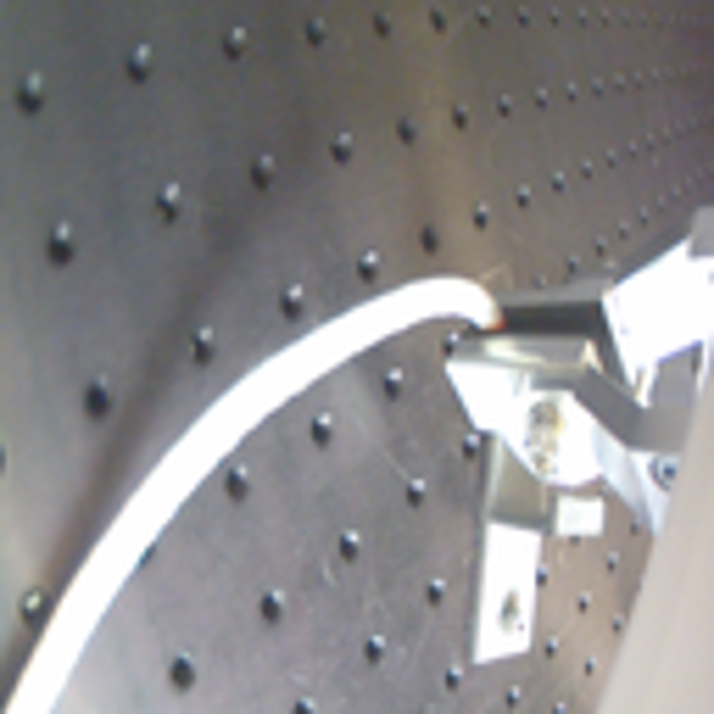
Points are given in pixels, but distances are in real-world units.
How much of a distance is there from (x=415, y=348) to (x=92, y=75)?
100mm

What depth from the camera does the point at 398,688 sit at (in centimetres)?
15.8

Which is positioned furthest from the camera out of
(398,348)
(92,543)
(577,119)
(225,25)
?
(577,119)

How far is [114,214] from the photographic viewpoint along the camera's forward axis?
0.114 meters

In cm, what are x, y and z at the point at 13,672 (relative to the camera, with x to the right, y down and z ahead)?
(-6.7, 4.7, 9.8)

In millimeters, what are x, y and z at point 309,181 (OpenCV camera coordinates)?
(-11, -33, 144)

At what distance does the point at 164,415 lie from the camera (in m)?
0.120

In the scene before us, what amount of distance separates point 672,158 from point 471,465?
0.209 m

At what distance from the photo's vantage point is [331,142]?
148 millimetres

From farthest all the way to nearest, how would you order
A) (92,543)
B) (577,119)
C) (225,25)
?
1. (577,119)
2. (225,25)
3. (92,543)

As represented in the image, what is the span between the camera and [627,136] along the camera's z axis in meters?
0.253

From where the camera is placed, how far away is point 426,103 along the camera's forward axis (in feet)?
0.557

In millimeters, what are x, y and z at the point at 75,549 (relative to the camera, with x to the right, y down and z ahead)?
(-56, 29, 108)

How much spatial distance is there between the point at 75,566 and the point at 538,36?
0.678 ft

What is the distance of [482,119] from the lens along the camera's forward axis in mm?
185

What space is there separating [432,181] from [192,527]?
0.331ft

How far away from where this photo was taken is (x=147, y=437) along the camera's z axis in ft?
0.387

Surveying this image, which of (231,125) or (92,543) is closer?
(92,543)

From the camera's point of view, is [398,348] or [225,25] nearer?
[225,25]

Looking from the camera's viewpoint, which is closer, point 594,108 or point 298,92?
point 298,92

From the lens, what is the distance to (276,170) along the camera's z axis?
13.8 cm
